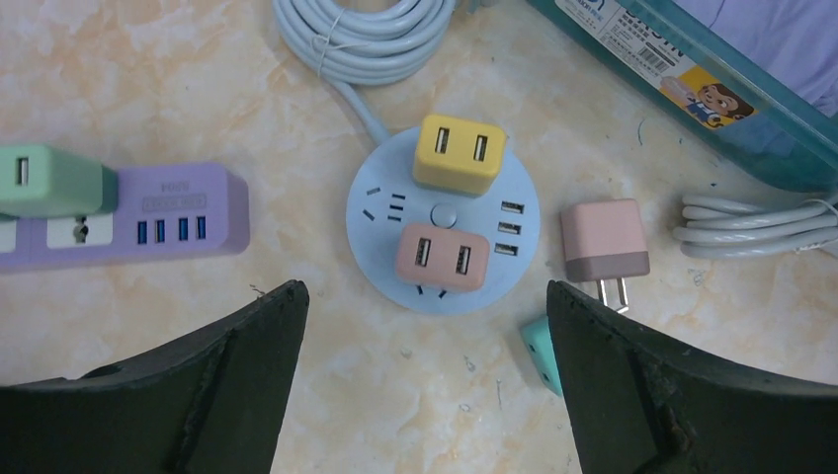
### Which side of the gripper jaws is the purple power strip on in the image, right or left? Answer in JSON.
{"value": "left"}

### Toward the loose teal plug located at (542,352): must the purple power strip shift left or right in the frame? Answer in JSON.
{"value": "right"}

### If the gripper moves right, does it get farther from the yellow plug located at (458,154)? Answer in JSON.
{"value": false}

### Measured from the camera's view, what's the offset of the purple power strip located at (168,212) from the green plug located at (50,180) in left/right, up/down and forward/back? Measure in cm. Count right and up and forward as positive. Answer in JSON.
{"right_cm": 2.5, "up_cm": -1.2, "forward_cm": 4.4}

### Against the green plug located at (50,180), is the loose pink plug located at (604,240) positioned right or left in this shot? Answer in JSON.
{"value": "right"}

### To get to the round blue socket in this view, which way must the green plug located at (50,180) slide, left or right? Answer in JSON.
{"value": "right"}

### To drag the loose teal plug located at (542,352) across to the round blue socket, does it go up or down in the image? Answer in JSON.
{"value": "up"}

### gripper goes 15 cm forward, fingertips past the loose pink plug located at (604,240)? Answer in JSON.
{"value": true}

